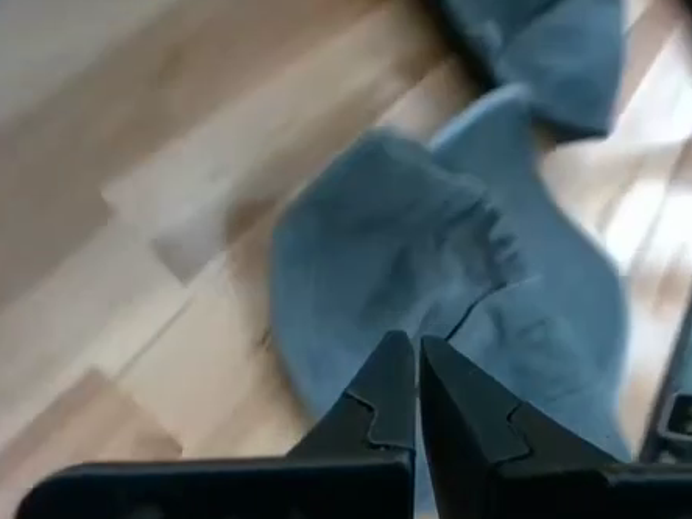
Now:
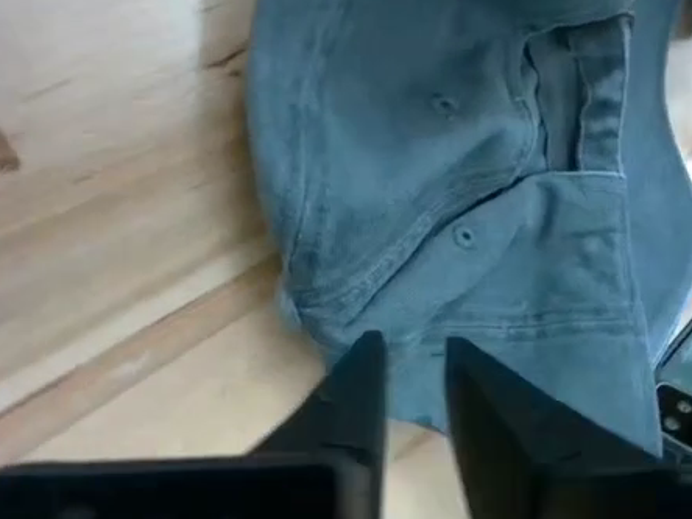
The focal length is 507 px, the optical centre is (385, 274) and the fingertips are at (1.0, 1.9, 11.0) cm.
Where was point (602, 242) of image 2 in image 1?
[543, 329]
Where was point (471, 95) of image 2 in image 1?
[410, 284]
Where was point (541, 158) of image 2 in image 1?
[478, 288]
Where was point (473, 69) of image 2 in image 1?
[405, 269]
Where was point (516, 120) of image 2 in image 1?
[446, 286]
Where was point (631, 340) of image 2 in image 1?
[586, 394]
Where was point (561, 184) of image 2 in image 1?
[498, 301]
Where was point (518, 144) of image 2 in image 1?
[451, 301]
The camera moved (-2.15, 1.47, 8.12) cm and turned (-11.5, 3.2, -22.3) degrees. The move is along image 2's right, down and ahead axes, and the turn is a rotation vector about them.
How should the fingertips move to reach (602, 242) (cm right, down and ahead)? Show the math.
In image 1: (543, 329)
Lens distortion: small
With the camera's turn undone = (543, 329) rotated by (11.5, -3.2, 22.3) degrees = (499, 278)
Parallax in x = 499 - 602 = -103 px
Pixels from centre = 499 - 385 = 114 px
Depth = (focal length * move right - pixels from centre * move ahead) / parallax = (507 * (-2.15) - 114 * 8.12) / (-103) = (-1090.05 - 925.68) / (-103) = -2015.73 / (-103) = 19.6 cm
Right of the camera = (x - centre x) * depth / focal length = (602 - 385) * 19.6 / 507 = 8.4 cm
Down from the camera = (y - centre y) * depth / focal length = (242 - 274) * 19.6 / 507 = -1.2 cm
Offset = (right, down, depth) - fingertips = (8.4, -1.2, 19.6) - (1.0, 1.9, 11.0) = (7.4, -3.1, 8.6) cm
Between the fingers? no
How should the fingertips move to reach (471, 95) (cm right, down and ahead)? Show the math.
In image 1: (410, 284)
Lens distortion: small
With the camera's turn undone = (410, 284) rotated by (11.5, -3.2, 22.3) degrees = (397, 187)
Parallax in y = 187 - 95 = 92 px
Pixels from centre = 187 - 274 = -87 px
Depth = (focal length * move down - pixels from centre * move ahead) / parallax = (507 * 1.47 - (-87) * 8.12) / 92 = (745.29 - (-706.44)) / 92 = 1451.73 / 92 = 15.8 cm
Right of the camera = (x - centre x) * depth / focal length = (471 - 385) * 15.8 / 507 = 2.7 cm
Down from the camera = (y - centre y) * depth / focal length = (95 - 274) * 15.8 / 507 = -5.6 cm
Offset = (right, down, depth) - fingertips = (2.7, -5.6, 15.8) - (1.0, 1.9, 11.0) = (1.7, -7.5, 4.8) cm
Between the fingers? no
